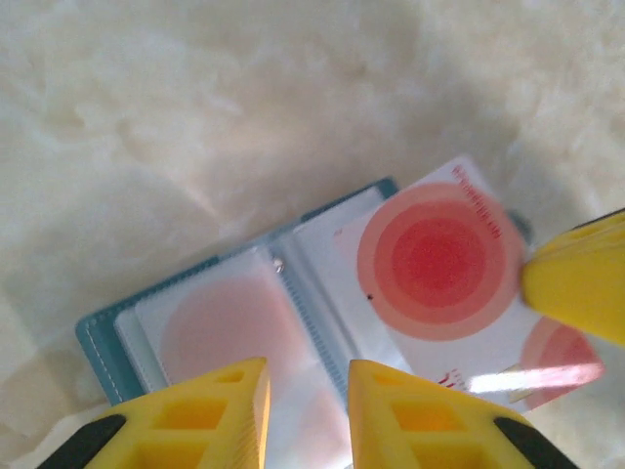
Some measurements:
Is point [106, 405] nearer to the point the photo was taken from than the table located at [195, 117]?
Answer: Yes.
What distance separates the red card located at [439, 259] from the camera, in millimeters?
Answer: 130 mm.
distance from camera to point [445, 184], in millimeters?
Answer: 130 mm.
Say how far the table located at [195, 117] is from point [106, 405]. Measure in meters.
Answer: 0.126 m.
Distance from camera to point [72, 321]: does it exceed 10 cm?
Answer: Yes.
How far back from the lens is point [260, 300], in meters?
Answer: 0.157 m.
